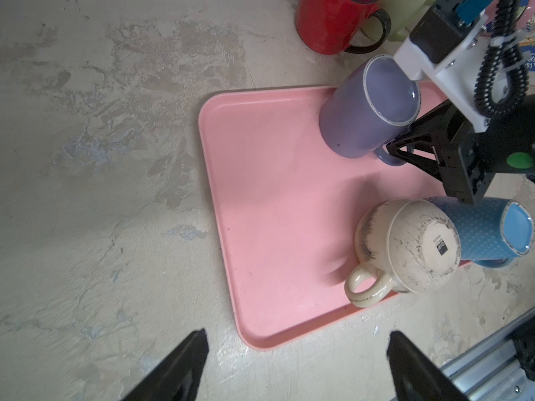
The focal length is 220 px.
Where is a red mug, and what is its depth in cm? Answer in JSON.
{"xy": [329, 21], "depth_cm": 26.6}
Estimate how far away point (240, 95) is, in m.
0.267
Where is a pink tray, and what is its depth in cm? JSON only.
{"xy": [293, 195], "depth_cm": 27.7}
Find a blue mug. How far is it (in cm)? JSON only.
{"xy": [494, 226], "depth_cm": 23.2}
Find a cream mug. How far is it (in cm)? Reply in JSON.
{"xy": [407, 240], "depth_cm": 21.7}
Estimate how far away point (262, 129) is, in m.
0.277
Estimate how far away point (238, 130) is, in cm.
26.8
